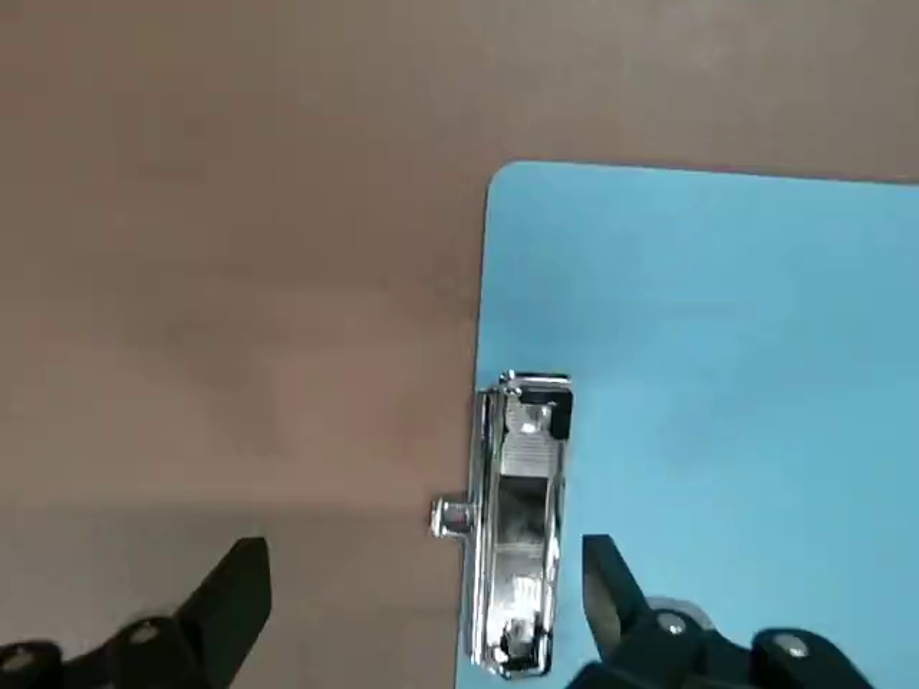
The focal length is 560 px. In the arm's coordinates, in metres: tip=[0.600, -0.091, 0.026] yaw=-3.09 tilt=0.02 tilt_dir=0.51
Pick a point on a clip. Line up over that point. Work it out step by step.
Clip: pixel (520, 517)
Spot straight below the gripper: (435, 514)
Error right in the picture ≈ 0.026 m
Error up in the picture ≈ 0.000 m
Picture right, in the arm's axes = (cos(yaw), sin(yaw)) = (cos(-3.09), sin(-3.09)) = (-0.999, -0.052)
Picture up, in the arm's axes = (-sin(yaw), cos(yaw)) = (0.052, -0.999)
Move = error right * picture right + error up * picture up = 0.026 * (-0.999, -0.052) + 0.000 * (0.052, -0.999) = (-0.026, -0.001) m
Goal = tip + move = (0.600, -0.091) + (-0.026, -0.001) = (0.574, -0.092) m
Distance to move = sqrt((-0.026)^2 + (-0.001)^2) = 0.026 m
Lined up to begin with (within 0.02 m)? 0.026 >= 0.02, so no
